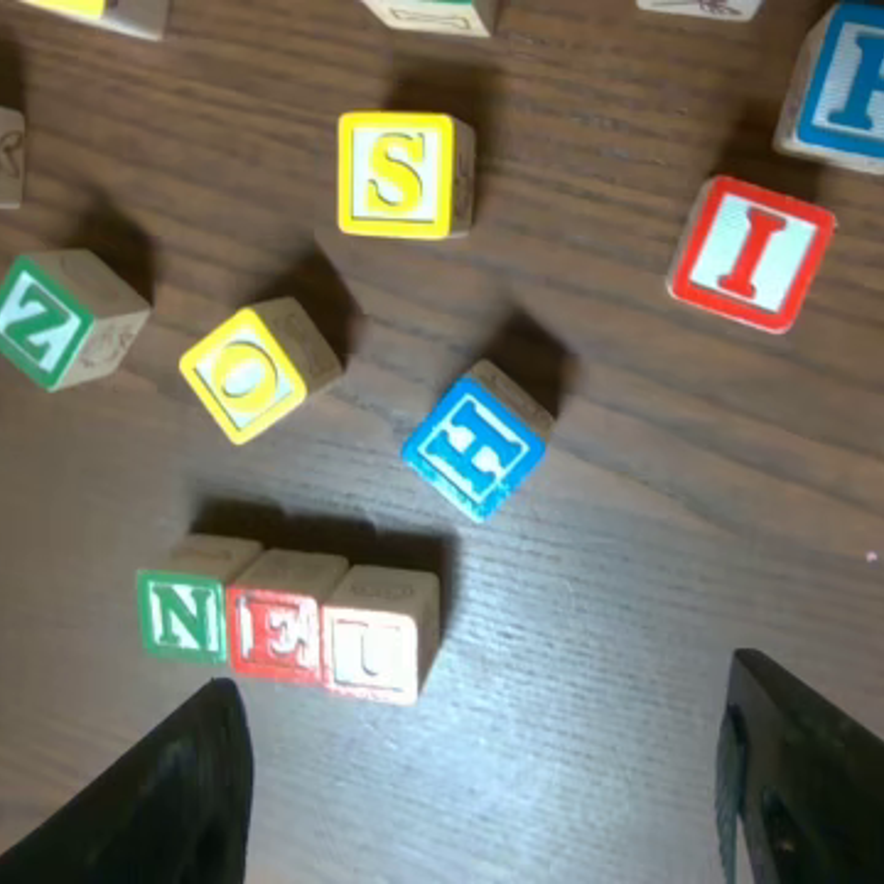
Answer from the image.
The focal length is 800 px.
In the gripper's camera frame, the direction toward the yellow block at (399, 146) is up.
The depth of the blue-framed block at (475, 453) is 21.6cm.
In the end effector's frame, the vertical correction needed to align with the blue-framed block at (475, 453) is 2.2cm down.
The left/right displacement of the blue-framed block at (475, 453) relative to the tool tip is 0.2cm right.
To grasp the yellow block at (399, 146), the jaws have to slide left.
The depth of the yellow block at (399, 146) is 19.8cm.
